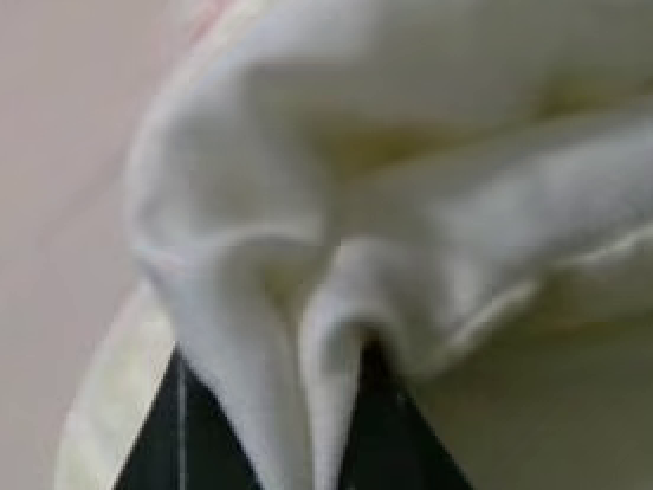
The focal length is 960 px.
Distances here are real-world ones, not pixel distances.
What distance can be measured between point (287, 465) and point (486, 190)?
34mm

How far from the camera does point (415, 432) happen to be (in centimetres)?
7.8

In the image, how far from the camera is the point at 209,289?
7.9 centimetres

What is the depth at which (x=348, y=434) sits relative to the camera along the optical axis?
0.253 feet

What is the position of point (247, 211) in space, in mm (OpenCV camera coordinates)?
(-7, -3, 84)

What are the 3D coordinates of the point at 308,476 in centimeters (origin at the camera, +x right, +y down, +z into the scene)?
(-0.2, 1.8, 7.5)

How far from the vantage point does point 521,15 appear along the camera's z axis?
0.320ft

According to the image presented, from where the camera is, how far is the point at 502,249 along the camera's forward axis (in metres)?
0.090

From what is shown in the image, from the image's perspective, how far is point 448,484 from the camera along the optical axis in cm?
7.5

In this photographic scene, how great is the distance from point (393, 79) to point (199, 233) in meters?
0.026

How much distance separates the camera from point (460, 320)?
0.087 metres

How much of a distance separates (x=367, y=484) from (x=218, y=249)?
0.022 meters

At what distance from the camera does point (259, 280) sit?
8.1cm

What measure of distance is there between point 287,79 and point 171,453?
3.7 cm

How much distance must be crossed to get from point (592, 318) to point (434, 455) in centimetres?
3.0

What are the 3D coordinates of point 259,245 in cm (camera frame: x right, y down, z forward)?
(-0.6, 0.0, 8.3)

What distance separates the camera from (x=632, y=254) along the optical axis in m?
0.094
